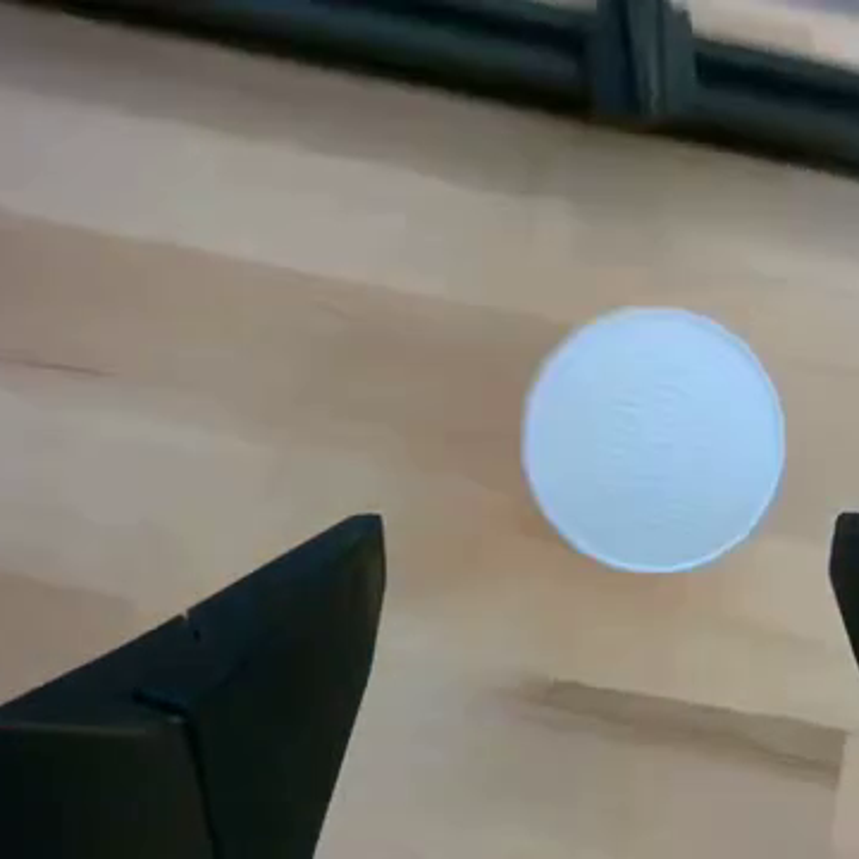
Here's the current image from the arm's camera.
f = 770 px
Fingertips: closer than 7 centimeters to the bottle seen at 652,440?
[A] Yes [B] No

A

